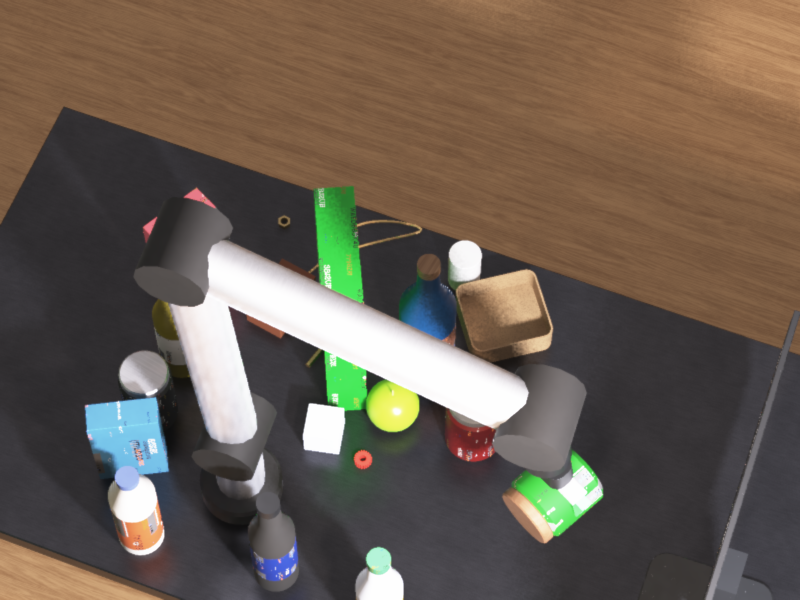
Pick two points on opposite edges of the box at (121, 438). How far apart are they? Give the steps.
True size ≈ 9.6 cm
Edge pixels: (90, 442), (163, 434)
Size in pixels = √((163 − 90)² + (442 − 434)²) = 73 px
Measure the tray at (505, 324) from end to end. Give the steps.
True size ≈ 12.0 cm
Edge pixels: (494, 277), (513, 356)
Size in pixels = √((513 − 494)² + (356 − 277)²) = 81 px
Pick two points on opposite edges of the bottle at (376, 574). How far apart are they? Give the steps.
True size ≈ 5.0 cm
Edge pixels: (359, 574), (399, 574)
Size in pixels = 399 − 359 = 40 px
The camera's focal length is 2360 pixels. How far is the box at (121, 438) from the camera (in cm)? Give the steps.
Distance from the camera = focal length × true size ÷ size in pixels = 2360 × 9.6 ÷ 73 = 310.4 cm
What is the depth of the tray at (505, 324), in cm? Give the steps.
Distance from the camera = focal length × true size ÷ size in pixels = 2360 × 12.0 ÷ 81 = 349.6 cm
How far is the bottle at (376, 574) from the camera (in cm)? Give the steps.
Distance from the camera = focal length × true size ÷ size in pixels = 2360 × 5.0 ÷ 40 = 295.0 cm
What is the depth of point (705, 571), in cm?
312.6
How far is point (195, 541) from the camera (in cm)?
315.6
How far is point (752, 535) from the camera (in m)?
3.16
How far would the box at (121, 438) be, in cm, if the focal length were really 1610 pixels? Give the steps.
Distance from the camera = focal length × true size ÷ size in pixels = 1610 × 9.6 ÷ 73 = 211.7 cm
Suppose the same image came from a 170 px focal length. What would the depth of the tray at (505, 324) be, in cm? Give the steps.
Distance from the camera = focal length × true size ÷ size in pixels = 170 × 12.0 ÷ 81 = 25.2 cm
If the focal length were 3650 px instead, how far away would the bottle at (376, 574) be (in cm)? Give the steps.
Distance from the camera = focal length × true size ÷ size in pixels = 3650 × 5.0 ÷ 40 = 456.2 cm
